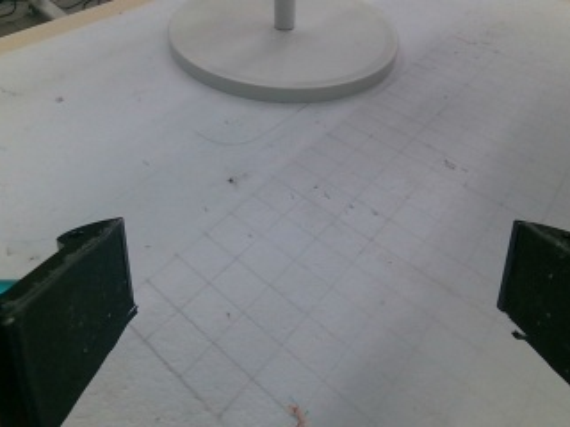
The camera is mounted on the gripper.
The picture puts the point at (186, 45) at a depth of 32.1cm.
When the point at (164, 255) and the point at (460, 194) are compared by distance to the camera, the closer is the point at (164, 255).
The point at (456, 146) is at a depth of 27.5cm.
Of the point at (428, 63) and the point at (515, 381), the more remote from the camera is the point at (428, 63).
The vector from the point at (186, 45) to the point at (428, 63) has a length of 21.3cm.
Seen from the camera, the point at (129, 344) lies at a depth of 17.0cm.
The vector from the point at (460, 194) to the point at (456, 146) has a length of 4.8cm.
